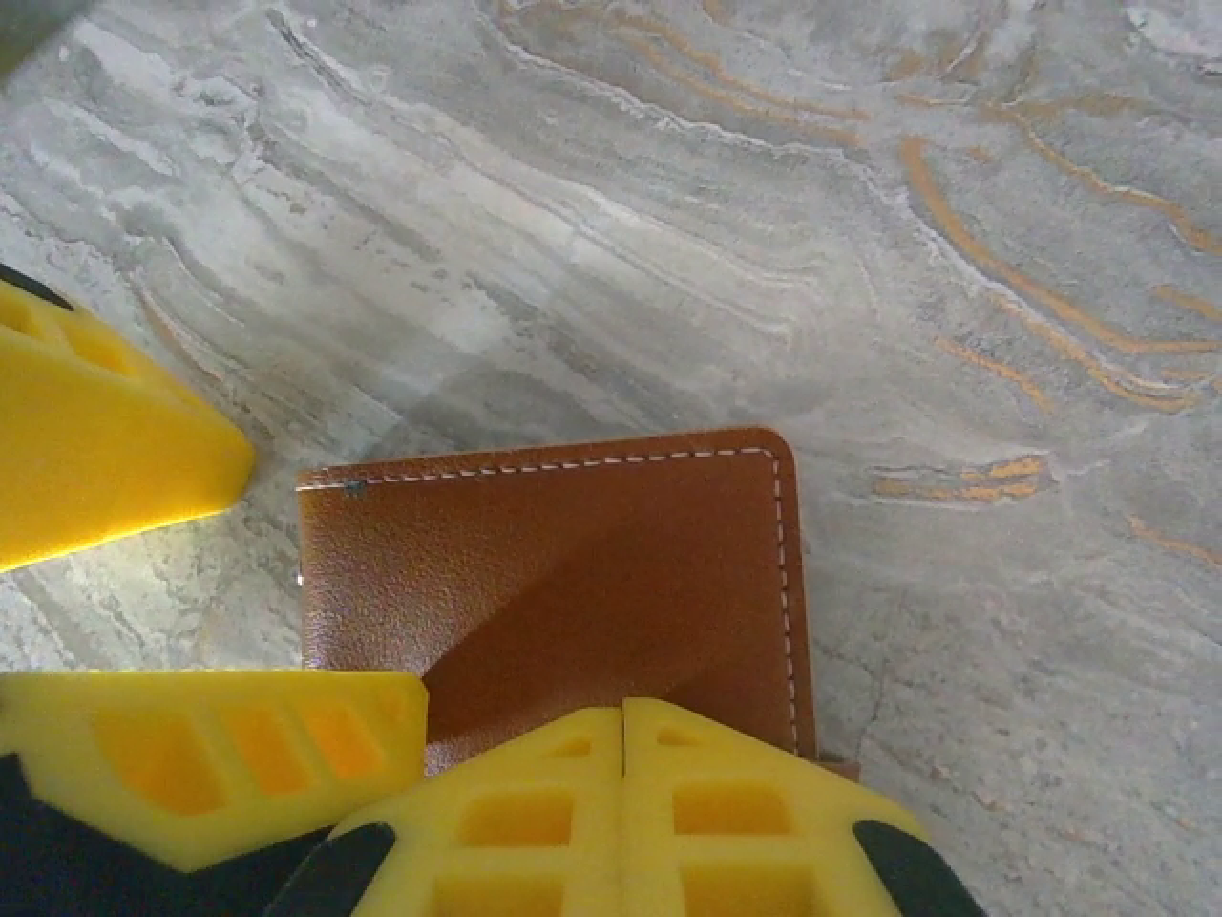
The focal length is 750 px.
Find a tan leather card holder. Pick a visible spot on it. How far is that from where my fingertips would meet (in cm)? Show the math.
Where the fingertips would meet: at (621, 741), depth ≈ 9.3 cm
Tan leather card holder: at (548, 581), depth ≈ 10.3 cm
Forward = object depth - fingertip depth = 10.3 - 9.3 = 1.0 cm
Right of the fingertips ≈ -1.0 cm
Down from the fingertips ≈ -1.9 cm
Straight-line distance = √(forward² + right² + down²) = √(1.0² + (-1.0)² + (-1.9)²) = 2.4 cm
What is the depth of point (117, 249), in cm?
13.9
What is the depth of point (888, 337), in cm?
10.9
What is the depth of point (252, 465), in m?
0.132
